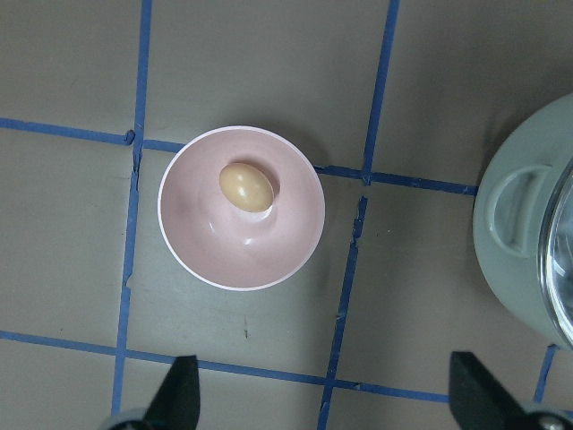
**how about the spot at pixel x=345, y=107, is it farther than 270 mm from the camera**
yes

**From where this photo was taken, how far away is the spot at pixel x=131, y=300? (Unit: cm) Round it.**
~45 cm

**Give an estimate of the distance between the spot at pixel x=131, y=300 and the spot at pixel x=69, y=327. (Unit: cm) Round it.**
~8 cm

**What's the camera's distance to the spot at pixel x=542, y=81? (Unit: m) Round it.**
~0.41 m

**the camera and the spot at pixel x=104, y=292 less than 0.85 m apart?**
yes

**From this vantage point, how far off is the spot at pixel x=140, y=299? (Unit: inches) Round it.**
~18 in

